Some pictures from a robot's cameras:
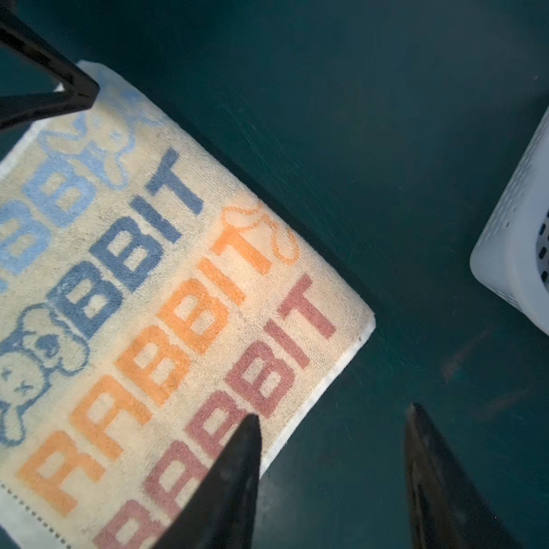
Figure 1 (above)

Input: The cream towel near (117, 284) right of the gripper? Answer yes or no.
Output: No
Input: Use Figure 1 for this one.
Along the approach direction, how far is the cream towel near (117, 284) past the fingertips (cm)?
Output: 12.3
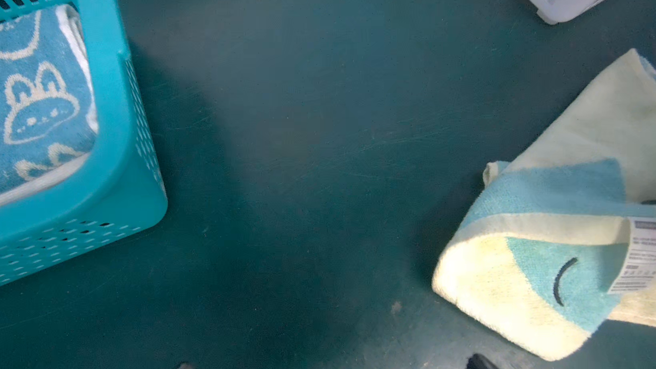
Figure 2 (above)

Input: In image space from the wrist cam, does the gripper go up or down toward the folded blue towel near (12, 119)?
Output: up
